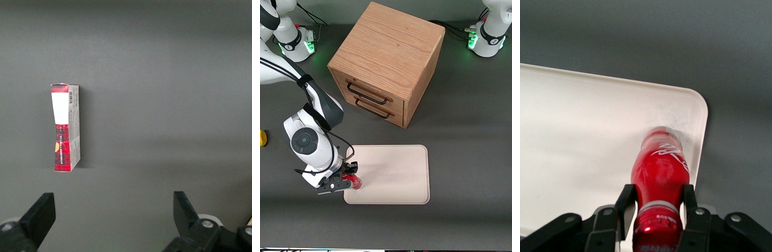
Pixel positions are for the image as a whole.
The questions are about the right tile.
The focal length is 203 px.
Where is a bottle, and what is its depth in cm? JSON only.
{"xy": [658, 176], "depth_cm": 13.9}
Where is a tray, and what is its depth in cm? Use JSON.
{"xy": [567, 136], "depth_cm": 31.6}
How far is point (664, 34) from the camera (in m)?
0.305
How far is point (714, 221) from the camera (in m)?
0.105
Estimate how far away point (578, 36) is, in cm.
31.2
